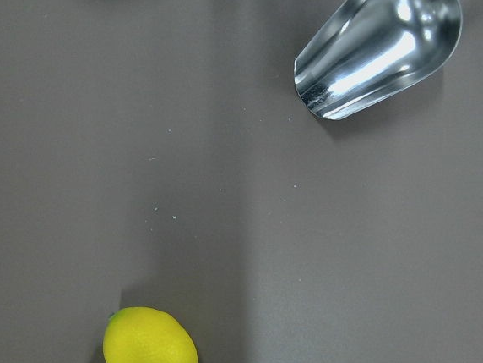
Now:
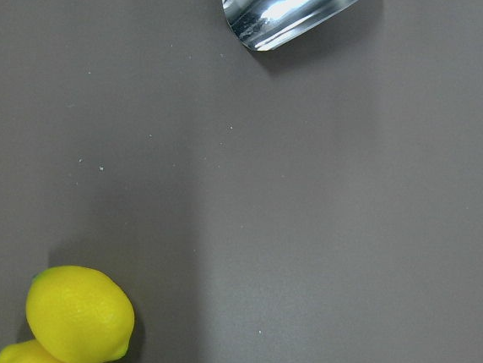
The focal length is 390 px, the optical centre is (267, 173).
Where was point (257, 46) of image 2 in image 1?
[322, 116]
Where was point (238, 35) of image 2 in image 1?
[306, 103]
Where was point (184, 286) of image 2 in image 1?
[243, 332]
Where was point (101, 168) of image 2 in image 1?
[174, 217]
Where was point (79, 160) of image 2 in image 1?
[155, 208]
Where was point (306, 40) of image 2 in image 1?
[368, 111]
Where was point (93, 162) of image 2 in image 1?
[167, 211]
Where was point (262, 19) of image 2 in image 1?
[329, 91]
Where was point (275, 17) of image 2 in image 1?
[340, 91]
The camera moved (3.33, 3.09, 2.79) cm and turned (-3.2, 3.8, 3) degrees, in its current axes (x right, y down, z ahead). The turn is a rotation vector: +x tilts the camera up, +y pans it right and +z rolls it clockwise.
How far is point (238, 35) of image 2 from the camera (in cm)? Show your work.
Same point in image 1: (306, 103)
Lens distortion: small
With the camera's turn undone = (306, 103) rotated by (3.2, -3.8, -3) degrees = (276, 79)
Shift in y = 79 − 35 = 44 px
Pixels from centre = 79 − 173 = -94 px
Depth = (focal length × move down − pixels from centre × move ahead) ÷ shift = (390 × 3.09 − (-94) × 2.79) ÷ 44 = (1205.1 − (-262.26)) ÷ 44 = 1467.36 ÷ 44 = 33.3 cm
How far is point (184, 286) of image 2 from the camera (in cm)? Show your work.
Same point in image 1: (243, 332)
Lens distortion: small
With the camera's turn undone = (243, 332) rotated by (3.2, -3.8, -3) degrees = (225, 310)
Shift in x = 225 − 184 = 41 px
Pixels from centre = 225 − 267 = -42 px
Depth = (focal length × move right − pixels from centre × move ahead) ÷ shift = (390 × 3.33 − (-42) × 2.79) ÷ 41 = (1298.7 − (-117.18)) ÷ 41 = 1415.88 ÷ 41 = 34.5 cm
